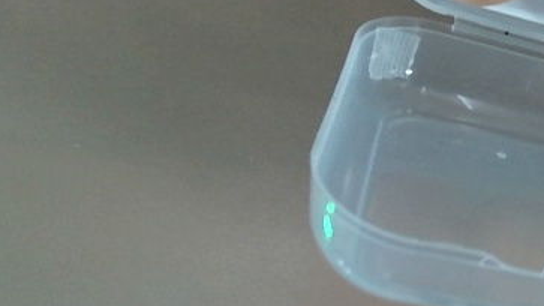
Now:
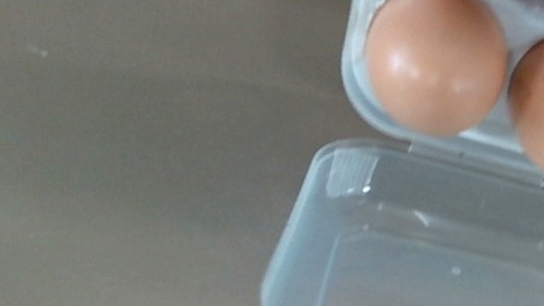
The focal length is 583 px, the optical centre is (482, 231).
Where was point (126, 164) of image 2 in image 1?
[164, 65]
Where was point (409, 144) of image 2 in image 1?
[453, 22]
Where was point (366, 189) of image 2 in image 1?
[408, 72]
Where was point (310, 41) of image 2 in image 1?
out of view
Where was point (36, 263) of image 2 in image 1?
[84, 174]
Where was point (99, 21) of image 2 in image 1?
out of view
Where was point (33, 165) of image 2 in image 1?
[74, 69]
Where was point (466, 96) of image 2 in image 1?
out of view
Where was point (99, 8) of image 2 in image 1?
out of view
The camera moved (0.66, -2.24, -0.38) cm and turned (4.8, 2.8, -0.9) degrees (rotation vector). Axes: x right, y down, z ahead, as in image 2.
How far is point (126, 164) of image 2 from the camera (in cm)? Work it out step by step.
Match in image 1: (164, 65)
Lens distortion: small
Corrected for the turn = (164, 65) rotated by (-4.8, -2.8, 0.9) degrees = (135, 108)
Parallax in y = 108 - 164 = -56 px
Pixels from centre = 108 - 231 = -123 px
Depth = (focal length * move down - pixels from centre * move ahead) / parallax = (583 * (-2.24) - (-123) * (-0.38)) / (-56) = (-1305.92 - 46.74) / (-56) = -1352.66 / (-56) = 24.2 cm
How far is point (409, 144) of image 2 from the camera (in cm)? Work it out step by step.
Match in image 1: (453, 22)
Lens distortion: small
Corrected for the turn = (453, 22) rotated by (-4.8, -2.8, 0.9) degrees = (428, 74)
Parallax in y = 74 - 144 = -70 px
Pixels from centre = 74 - 231 = -157 px
Depth = (focal length * move down - pixels from centre * move ahead) / parallax = (583 * (-2.24) - (-157) * (-0.38)) / (-70) = (-1305.92 - 59.66) / (-70) = -1365.58 / (-70) = 19.5 cm
